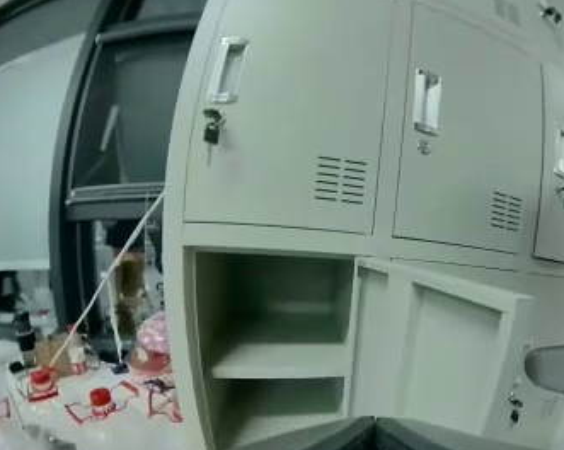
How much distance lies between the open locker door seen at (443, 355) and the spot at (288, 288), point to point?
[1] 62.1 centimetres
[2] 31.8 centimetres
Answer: [1]
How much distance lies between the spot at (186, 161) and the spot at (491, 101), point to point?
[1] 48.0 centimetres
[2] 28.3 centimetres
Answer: [1]
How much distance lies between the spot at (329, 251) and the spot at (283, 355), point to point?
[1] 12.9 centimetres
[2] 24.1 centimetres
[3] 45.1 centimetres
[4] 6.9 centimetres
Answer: [2]
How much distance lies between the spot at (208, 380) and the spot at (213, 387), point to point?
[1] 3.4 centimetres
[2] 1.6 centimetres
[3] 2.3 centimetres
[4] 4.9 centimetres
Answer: [4]
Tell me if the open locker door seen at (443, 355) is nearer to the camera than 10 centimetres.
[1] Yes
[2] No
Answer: [2]
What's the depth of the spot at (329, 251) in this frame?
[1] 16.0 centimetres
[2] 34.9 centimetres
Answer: [2]
